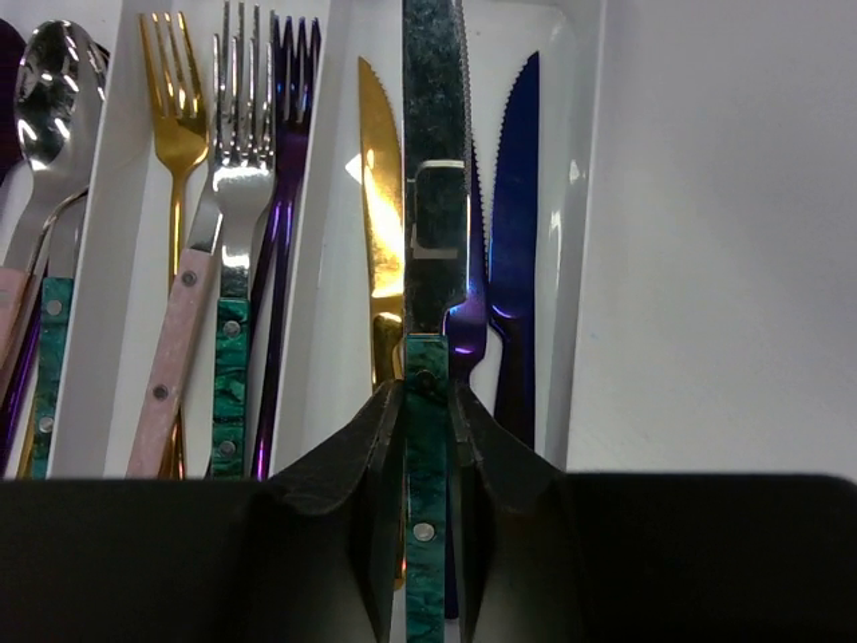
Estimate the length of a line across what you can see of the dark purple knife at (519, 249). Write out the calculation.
Real span ≈ 1.8 cm
Opposite edges: (490, 249), (535, 250)
Span in the image = √((535 − 490)² + (250 − 249)²) = 45 px
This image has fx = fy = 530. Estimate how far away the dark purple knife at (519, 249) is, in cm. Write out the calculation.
Depth = focal length × real span / span in the image = 530 × 1.8 / 45 = 21.2 cm
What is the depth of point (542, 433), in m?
0.207
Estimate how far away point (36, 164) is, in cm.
19.9
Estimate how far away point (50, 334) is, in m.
0.204
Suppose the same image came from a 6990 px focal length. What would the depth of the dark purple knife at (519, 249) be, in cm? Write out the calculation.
Depth = focal length × real span / span in the image = 6990 × 1.8 / 45 = 279.6 cm
